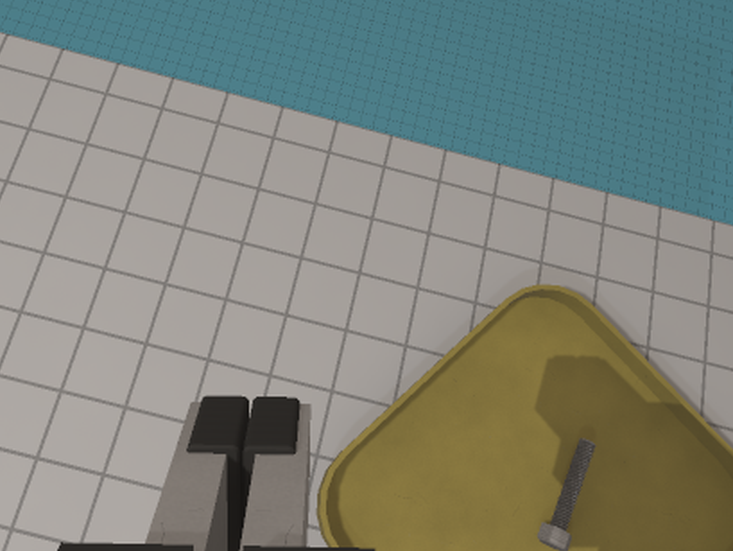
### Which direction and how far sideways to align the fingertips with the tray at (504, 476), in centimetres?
right by 11.0

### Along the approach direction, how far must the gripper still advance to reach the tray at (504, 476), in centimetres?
25.6

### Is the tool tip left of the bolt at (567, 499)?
Yes

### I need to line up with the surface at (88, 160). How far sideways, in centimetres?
left by 13.5

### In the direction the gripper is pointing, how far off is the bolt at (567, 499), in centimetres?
24.2

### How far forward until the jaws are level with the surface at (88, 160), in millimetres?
349

